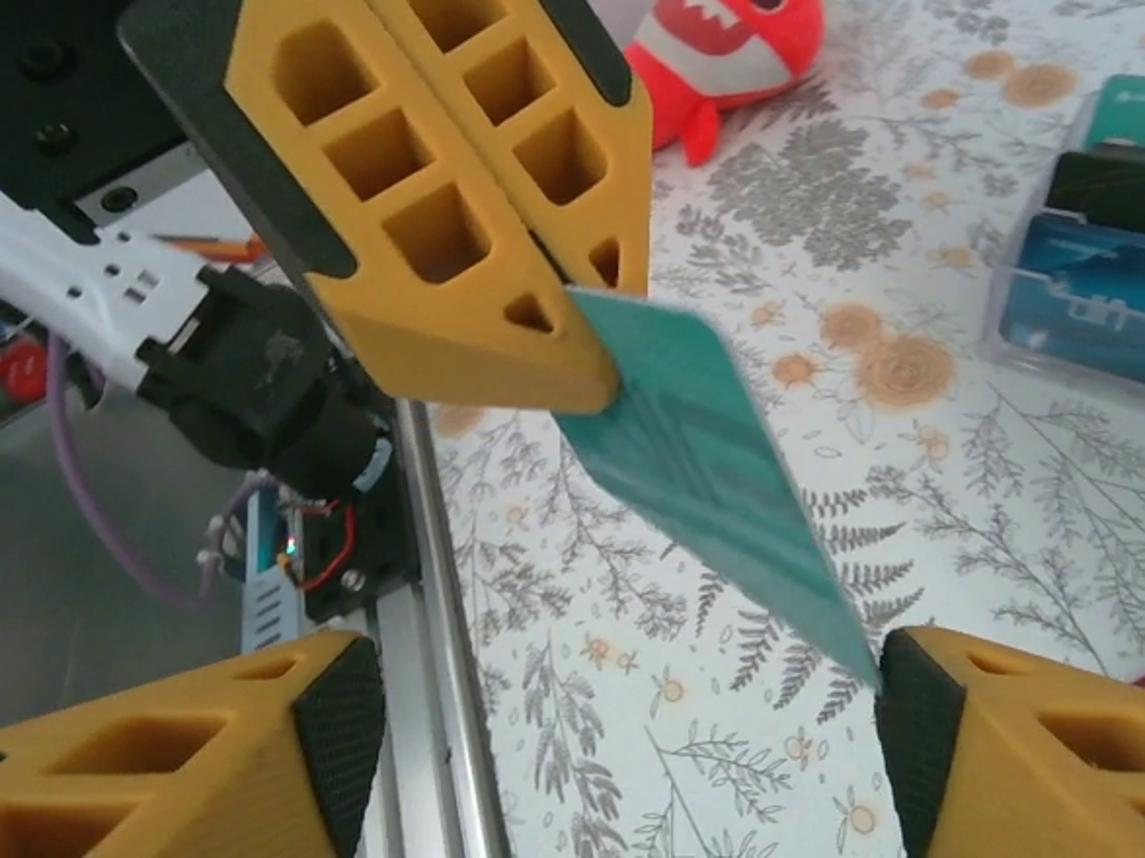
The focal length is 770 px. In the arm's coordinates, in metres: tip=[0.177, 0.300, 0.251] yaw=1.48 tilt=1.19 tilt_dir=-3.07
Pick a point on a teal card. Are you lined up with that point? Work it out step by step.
Teal card: at (712, 470)
Going straight down, the gripper lands: below the image
Gap right in the image ≈ 0.015 m
Gap up in the image ≈ 0.020 m
Image right, in the arm's axes = (cos(yaw), sin(yaw)) = (cos(1.48), sin(1.48)) = (0.091, 0.996)
Image up, in the arm's axes = (-sin(yaw), cos(yaw)) = (-0.996, 0.091)
Move = gap right · image right + gap up · image up = 0.015 · (0.091, 0.996) + 0.020 · (-0.996, 0.091) = (-0.019, 0.017) m
New position = tip + move = (0.177, 0.300) + (-0.019, 0.017) = (0.158, 0.317) m
Distance to move = √((-0.019)² + 0.017²) = 0.025 m
Lined up (within 0.02 m)? 0.025 ≥ 0.02, so no
